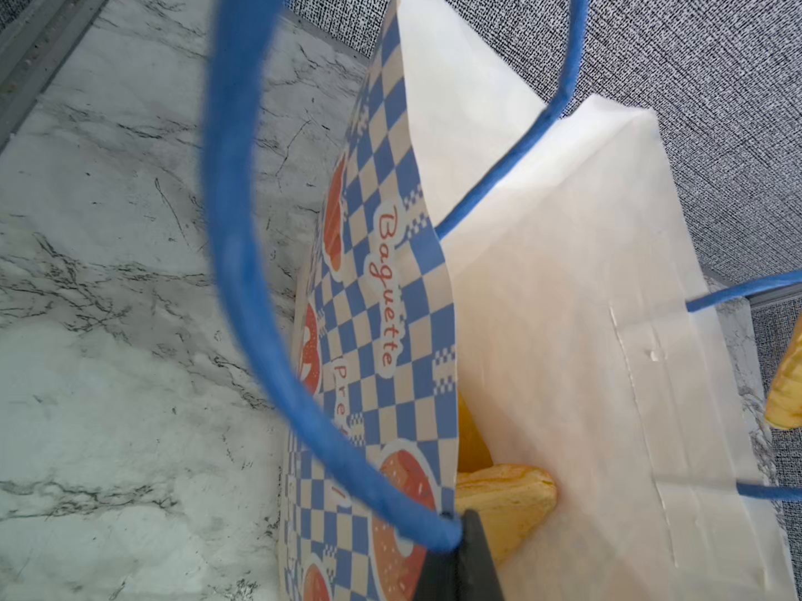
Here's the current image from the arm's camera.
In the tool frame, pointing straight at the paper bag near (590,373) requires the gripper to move down.
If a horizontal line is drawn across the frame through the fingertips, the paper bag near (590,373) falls above it.
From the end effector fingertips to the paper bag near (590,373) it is 5.3 in.
